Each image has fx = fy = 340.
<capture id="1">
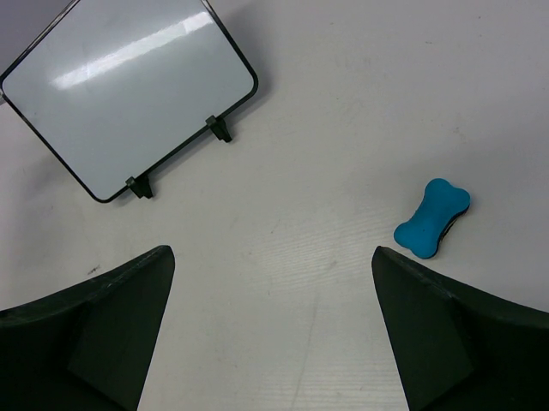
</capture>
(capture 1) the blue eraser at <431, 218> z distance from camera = 11.7 inches
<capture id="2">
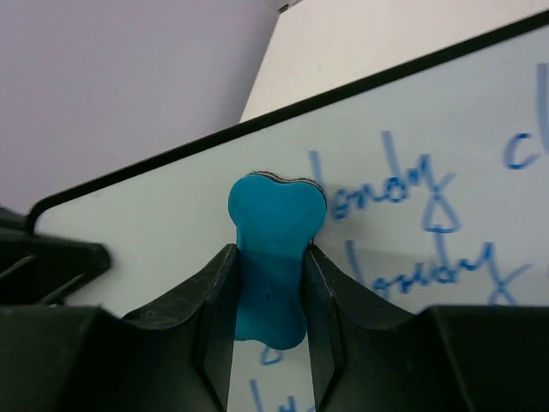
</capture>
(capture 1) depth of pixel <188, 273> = 16.9 inches
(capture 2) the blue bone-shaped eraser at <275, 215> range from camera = 5.3 inches
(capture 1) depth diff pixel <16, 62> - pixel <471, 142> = 4.6 inches
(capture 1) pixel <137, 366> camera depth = 4.4 inches
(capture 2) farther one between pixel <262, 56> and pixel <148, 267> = Pixel <262, 56>
